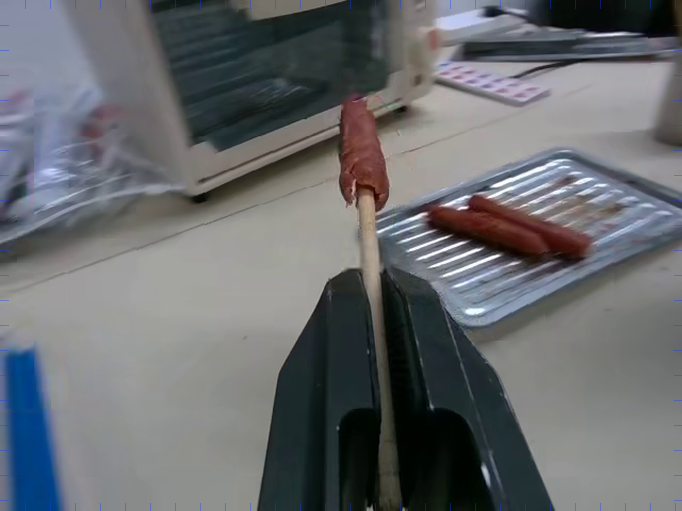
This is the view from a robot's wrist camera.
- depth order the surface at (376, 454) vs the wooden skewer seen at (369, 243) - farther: the wooden skewer seen at (369, 243)
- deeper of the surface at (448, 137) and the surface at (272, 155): the surface at (448, 137)
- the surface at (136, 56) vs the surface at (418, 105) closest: the surface at (136, 56)
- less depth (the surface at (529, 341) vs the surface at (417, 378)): the surface at (417, 378)
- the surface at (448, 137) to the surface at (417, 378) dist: 40 centimeters
